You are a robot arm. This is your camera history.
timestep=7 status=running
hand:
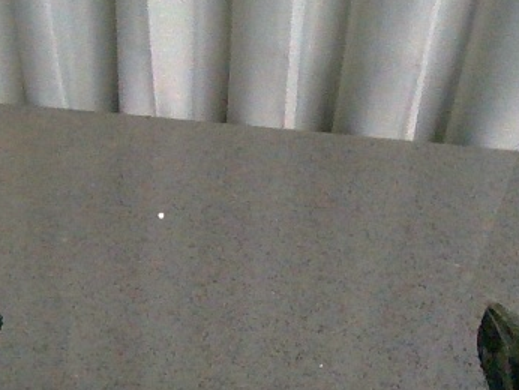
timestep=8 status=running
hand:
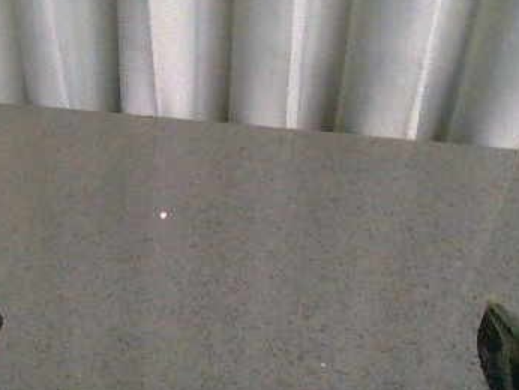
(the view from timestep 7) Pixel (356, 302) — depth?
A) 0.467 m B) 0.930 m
A)
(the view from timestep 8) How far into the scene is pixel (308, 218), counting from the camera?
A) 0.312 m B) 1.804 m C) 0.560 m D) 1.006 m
C)
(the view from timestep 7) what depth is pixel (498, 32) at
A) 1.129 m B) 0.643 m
B)
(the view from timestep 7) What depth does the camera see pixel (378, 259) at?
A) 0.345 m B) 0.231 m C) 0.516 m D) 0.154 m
C)
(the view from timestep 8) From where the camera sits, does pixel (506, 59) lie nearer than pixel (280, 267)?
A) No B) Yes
A)
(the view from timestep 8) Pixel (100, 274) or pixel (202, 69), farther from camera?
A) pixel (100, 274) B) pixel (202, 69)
B)
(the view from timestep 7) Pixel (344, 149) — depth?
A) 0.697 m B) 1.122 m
A)
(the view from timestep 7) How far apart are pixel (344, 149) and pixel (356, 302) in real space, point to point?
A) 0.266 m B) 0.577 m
A)
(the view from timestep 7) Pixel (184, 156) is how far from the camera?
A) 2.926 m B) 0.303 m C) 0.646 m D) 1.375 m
C)
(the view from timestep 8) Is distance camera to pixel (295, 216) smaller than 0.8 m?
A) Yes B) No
A)
